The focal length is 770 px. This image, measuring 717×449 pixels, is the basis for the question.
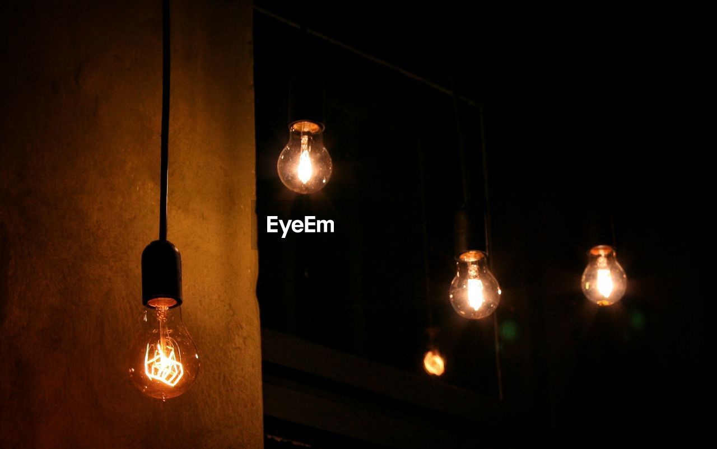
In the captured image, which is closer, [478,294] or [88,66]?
[88,66]

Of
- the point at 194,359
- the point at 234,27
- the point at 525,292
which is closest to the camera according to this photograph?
the point at 194,359

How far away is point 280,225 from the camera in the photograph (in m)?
3.71

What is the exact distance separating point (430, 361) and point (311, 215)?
1.05 metres

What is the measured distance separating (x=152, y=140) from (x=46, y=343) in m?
0.64

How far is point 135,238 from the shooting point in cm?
204

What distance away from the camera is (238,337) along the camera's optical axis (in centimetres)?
223

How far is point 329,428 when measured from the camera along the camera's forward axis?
3.23 metres

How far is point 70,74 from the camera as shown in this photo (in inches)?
79.7

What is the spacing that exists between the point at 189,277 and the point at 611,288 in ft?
7.28

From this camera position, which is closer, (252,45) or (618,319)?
(252,45)

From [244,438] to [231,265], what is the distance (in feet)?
1.63

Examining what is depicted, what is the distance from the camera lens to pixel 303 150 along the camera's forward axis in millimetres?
2518

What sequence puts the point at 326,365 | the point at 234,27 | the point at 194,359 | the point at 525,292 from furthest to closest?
1. the point at 525,292
2. the point at 326,365
3. the point at 234,27
4. the point at 194,359

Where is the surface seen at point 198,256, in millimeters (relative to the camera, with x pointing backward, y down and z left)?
(-2184, 91, 455)

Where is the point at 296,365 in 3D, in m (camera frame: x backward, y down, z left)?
(-3.16, 0.58, 0.26)

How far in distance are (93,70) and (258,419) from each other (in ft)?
3.54

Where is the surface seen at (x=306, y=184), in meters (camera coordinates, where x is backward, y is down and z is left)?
(-2.48, -0.13, 0.17)

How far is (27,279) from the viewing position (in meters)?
1.81

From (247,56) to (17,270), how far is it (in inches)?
42.6

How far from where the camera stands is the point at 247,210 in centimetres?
236

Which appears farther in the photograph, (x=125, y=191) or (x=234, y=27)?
(x=234, y=27)

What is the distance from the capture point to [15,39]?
1.93 meters
